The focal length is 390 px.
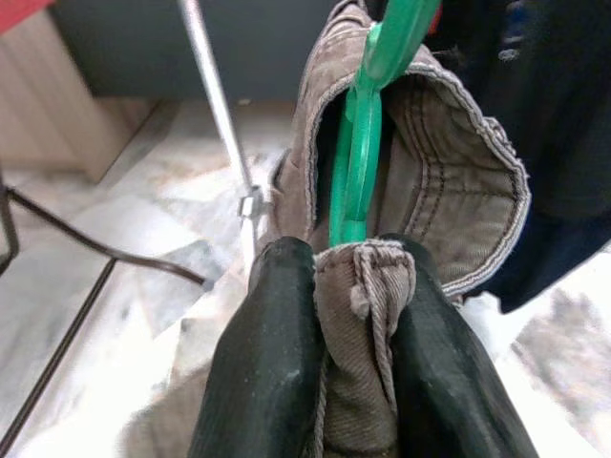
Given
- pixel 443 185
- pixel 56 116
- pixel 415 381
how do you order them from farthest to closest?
pixel 56 116
pixel 443 185
pixel 415 381

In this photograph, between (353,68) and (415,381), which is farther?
(353,68)

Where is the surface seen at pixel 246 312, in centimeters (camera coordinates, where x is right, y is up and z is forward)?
(-1.0, -1.4, 6.4)

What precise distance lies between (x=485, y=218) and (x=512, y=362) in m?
0.801

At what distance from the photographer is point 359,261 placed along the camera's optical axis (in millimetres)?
60

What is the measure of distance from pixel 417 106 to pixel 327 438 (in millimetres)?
80

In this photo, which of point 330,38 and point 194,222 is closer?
point 330,38

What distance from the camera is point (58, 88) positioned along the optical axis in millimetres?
997

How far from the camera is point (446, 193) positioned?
0.361ft

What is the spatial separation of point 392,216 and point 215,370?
8.0 cm

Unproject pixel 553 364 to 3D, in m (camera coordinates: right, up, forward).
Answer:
(0.483, -0.269, 0.761)

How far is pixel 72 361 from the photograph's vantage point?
2.669 ft

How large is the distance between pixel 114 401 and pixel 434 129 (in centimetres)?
85.7

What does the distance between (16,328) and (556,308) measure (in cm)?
119.7

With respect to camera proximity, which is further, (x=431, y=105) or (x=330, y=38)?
(x=330, y=38)

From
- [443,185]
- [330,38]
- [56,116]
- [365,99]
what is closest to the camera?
[365,99]

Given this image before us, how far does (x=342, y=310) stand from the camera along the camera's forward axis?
0.198 ft

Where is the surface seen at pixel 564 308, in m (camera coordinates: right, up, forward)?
(0.555, -0.173, 0.835)

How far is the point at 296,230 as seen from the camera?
122mm

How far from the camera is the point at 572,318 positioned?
32.27 inches

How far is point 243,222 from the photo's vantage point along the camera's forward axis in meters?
0.664

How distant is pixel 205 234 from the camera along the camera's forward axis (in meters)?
1.018

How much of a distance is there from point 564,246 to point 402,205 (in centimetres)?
50.6
